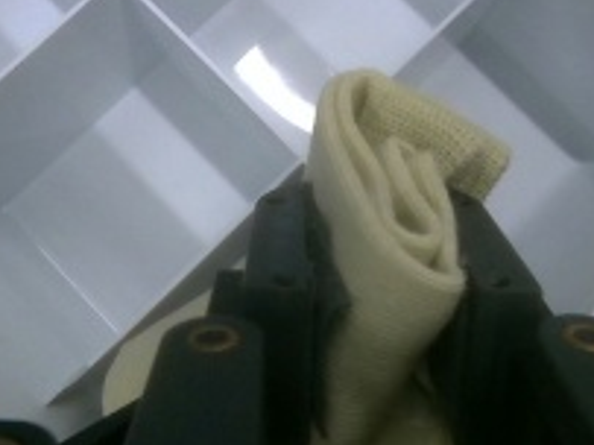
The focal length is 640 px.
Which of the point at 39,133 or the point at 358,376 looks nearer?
the point at 358,376

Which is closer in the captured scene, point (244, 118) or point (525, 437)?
point (525, 437)

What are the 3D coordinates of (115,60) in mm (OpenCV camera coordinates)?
(-50, -45, 176)

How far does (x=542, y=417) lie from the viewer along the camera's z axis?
0.07 m

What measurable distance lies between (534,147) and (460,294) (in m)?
0.14

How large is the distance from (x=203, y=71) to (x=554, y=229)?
113mm

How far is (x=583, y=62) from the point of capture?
0.18 meters

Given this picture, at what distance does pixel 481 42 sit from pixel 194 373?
0.557ft

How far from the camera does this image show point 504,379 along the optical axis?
7.6 cm

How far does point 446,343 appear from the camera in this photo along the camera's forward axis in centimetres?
8.2

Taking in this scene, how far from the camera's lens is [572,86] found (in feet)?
0.61

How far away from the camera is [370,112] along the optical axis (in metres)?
0.10

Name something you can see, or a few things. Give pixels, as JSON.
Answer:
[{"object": "cloth", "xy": [399, 177]}]

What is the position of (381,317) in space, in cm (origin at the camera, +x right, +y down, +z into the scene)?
(1.1, 1.2, 8.1)

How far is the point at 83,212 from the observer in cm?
19.5

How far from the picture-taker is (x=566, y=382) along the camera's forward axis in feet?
0.20

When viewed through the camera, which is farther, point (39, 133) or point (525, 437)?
point (39, 133)

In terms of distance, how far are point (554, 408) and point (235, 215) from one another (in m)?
0.14
